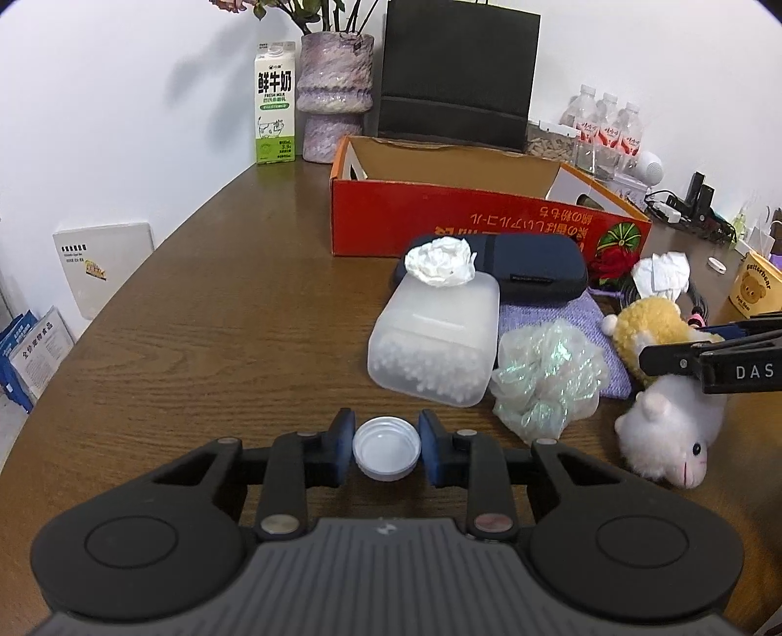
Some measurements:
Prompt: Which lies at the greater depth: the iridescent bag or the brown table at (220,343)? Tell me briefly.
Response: the brown table

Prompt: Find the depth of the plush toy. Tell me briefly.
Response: Somewhere near 5.5 inches.

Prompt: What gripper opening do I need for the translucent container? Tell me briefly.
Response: Probably around 2.5 inches.

